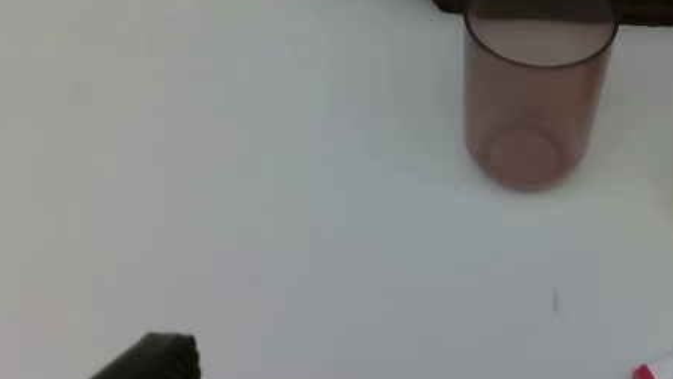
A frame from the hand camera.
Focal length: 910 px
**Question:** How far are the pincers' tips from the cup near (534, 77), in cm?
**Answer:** ~26.6 cm.

